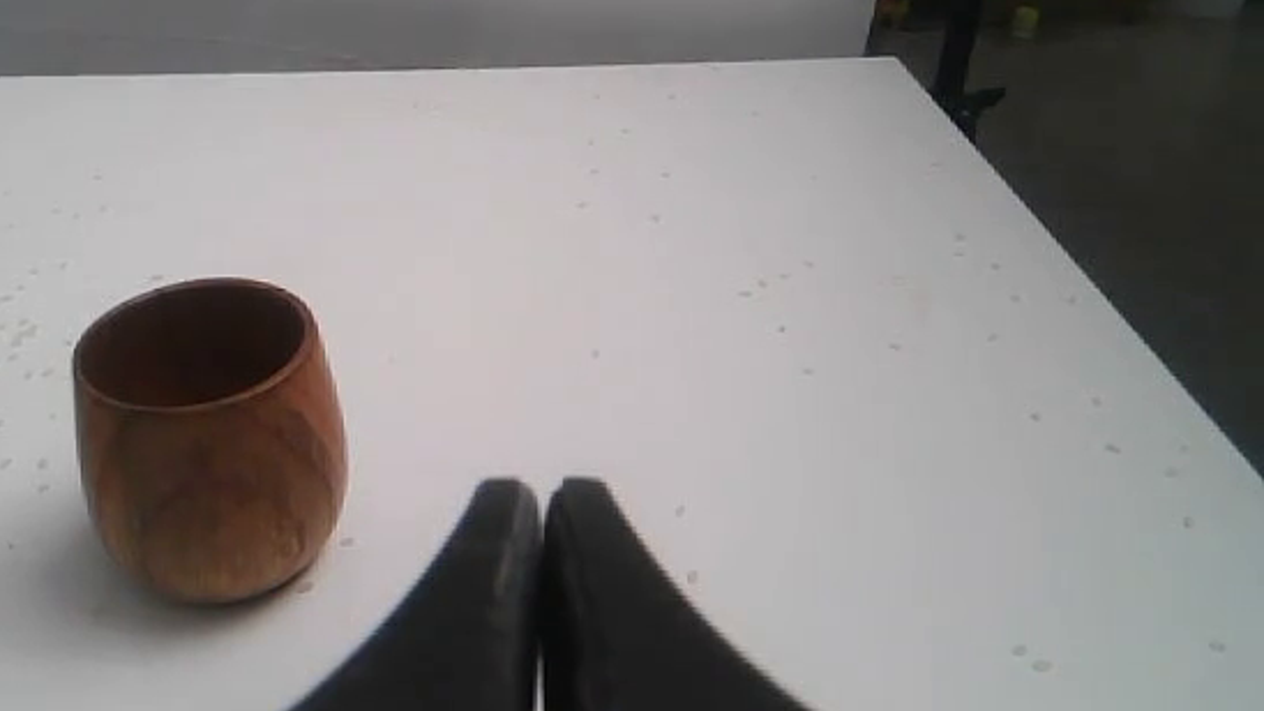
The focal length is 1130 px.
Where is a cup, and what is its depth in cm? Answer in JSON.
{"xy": [211, 439], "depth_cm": 30.9}
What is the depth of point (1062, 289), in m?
0.487
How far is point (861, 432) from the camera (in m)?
0.410
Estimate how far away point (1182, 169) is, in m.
1.993
